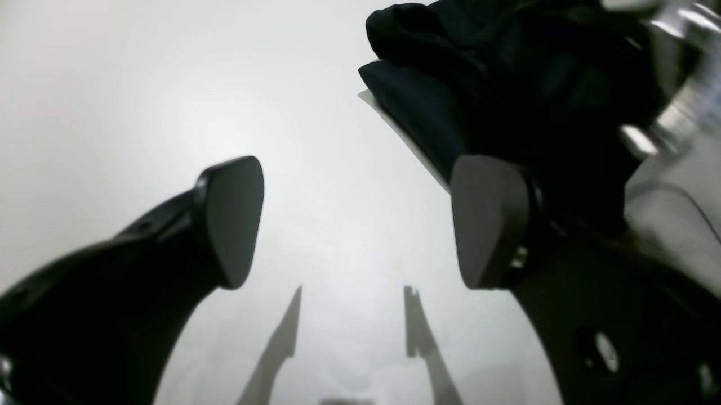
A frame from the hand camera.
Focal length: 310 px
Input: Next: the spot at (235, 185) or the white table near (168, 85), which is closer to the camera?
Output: spot at (235, 185)
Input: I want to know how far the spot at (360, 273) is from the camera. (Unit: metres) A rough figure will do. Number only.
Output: 0.24
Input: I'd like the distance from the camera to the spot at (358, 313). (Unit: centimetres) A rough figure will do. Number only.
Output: 23
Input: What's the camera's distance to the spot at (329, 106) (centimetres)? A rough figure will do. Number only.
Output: 29
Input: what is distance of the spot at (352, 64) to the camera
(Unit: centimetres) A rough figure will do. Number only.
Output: 31
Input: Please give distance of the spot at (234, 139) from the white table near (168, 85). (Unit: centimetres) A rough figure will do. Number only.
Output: 10
